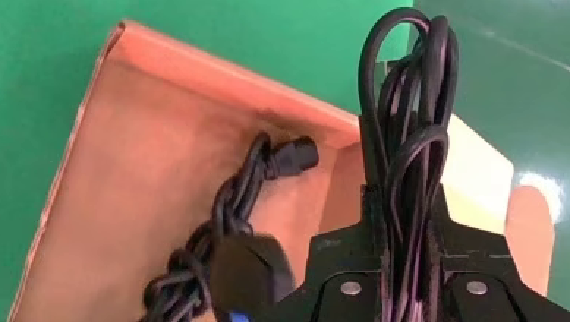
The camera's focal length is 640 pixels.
nearer the camera? the surface at (x=460, y=204) or the surface at (x=41, y=303)
A: the surface at (x=460, y=204)
B: the surface at (x=41, y=303)
=> B
How big is the depth gap between the surface at (x=28, y=47) and the surface at (x=474, y=286)?
A: 16 centimetres
B: 28 centimetres
=> B
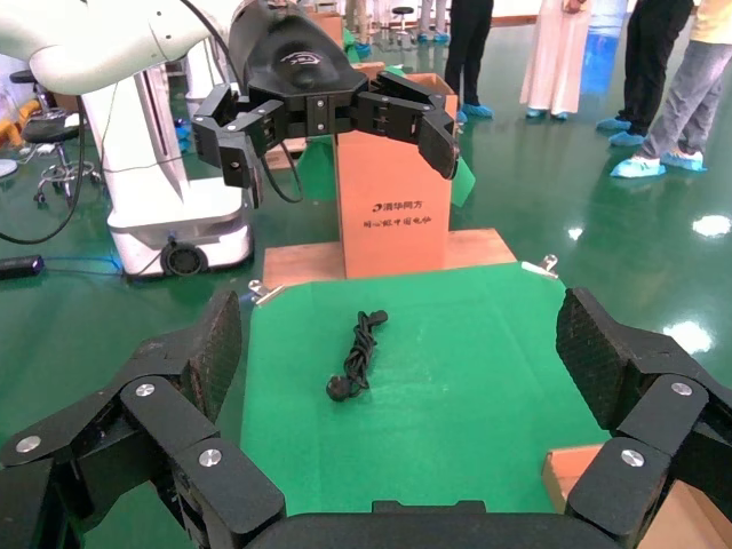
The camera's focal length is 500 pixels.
nearer the camera? the surface at (x=24, y=189) or the surface at (x=724, y=235)
A: the surface at (x=724, y=235)
B: the surface at (x=24, y=189)
=> A
How big is the depth gap between the surface at (x=447, y=307) and the surface at (x=559, y=419)?
A: 23 centimetres
B: 13 centimetres
=> A
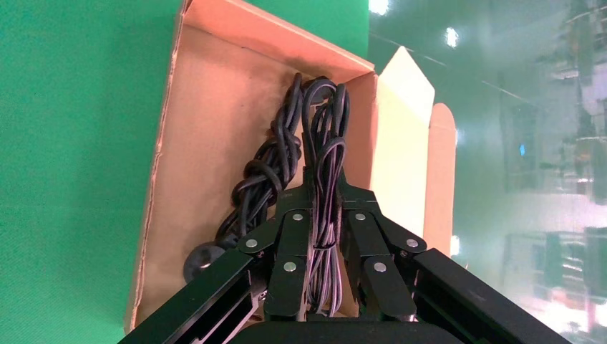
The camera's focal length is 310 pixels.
nearer the camera? the surface at (x=99, y=328) or the surface at (x=484, y=299)
A: the surface at (x=99, y=328)
B: the surface at (x=484, y=299)
=> B
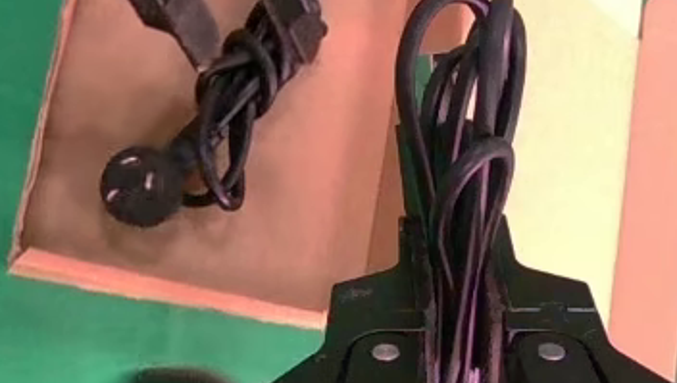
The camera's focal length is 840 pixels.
nearer the camera? the surface at (x=362, y=166) or the surface at (x=481, y=297)
A: the surface at (x=362, y=166)
B: the surface at (x=481, y=297)
=> B
